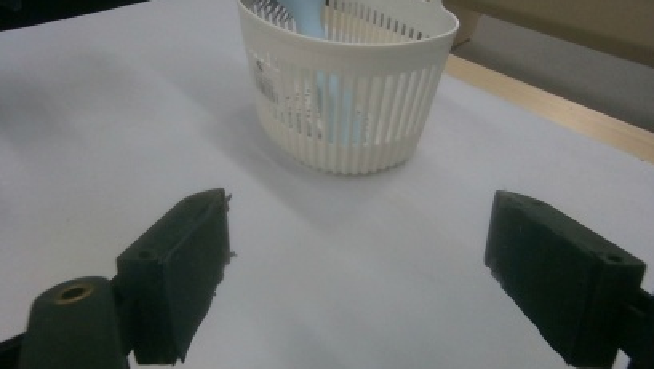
Q: So how far away from us is the spot seen at [306, 11] in this picture? Use metres.
A: 0.242
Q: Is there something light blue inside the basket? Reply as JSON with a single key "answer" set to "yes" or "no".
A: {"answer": "yes"}
Q: Between the basket seen at [346, 96] and pixel [130, 24], what's the distance? Use metres.
A: 0.379
Q: nearer the camera? pixel [426, 315] or pixel [279, 85]
A: pixel [426, 315]
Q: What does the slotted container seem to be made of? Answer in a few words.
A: Cream-coloured plastic
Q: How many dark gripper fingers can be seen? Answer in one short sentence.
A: There are two dark gripper fingers.
Q: Next: the basket seen at [346, 96] or pixel [130, 24], which is closer to the camera?
A: basket seen at [346, 96]
